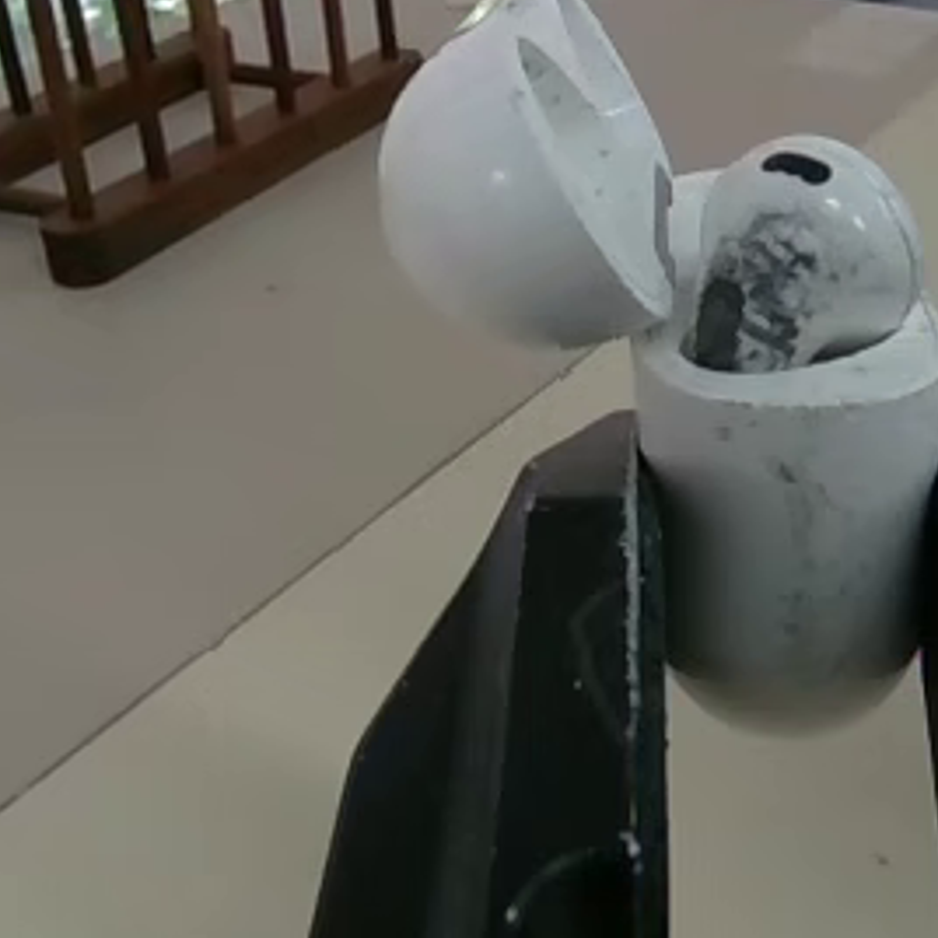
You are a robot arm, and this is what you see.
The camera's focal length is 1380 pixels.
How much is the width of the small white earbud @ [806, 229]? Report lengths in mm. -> 13
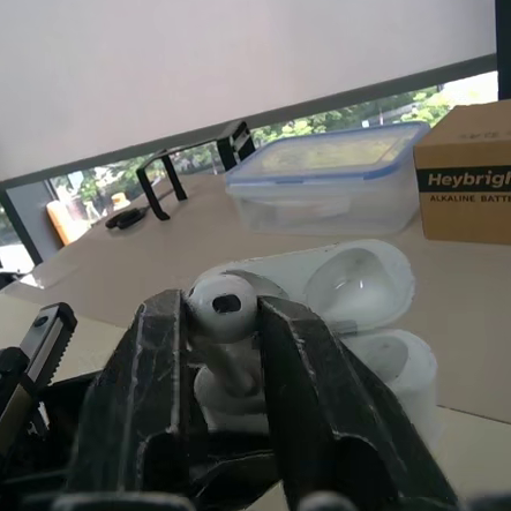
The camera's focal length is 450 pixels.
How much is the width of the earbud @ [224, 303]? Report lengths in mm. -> 14
